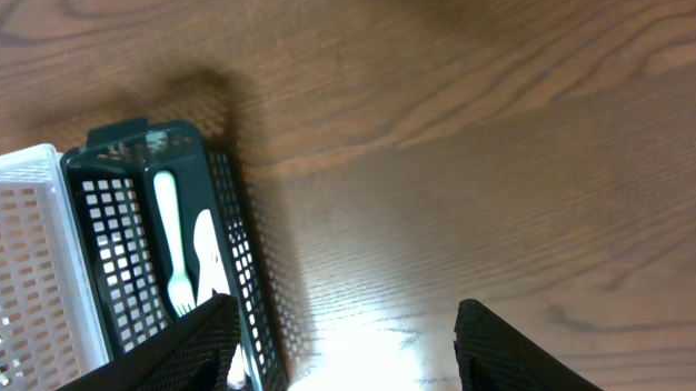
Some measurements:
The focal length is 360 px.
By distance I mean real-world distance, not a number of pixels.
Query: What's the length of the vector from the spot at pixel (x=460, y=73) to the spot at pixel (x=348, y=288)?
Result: 23.1 cm
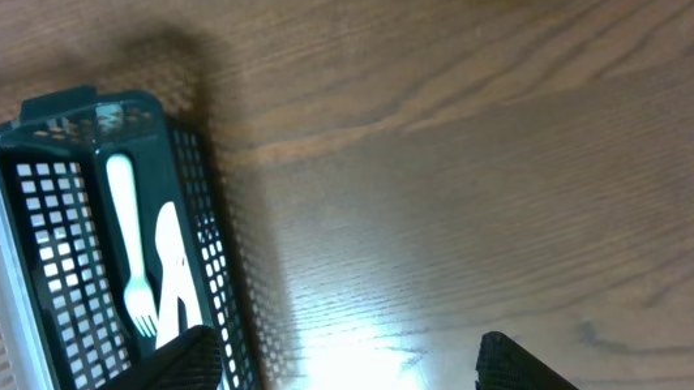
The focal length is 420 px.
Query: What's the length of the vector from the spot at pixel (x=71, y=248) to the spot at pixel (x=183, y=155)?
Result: 12.2 cm
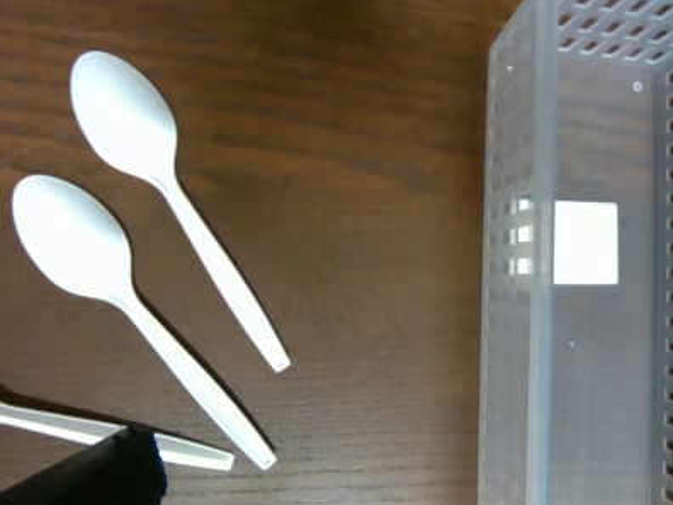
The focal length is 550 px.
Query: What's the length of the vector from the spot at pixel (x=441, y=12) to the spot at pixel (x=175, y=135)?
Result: 14.8 cm
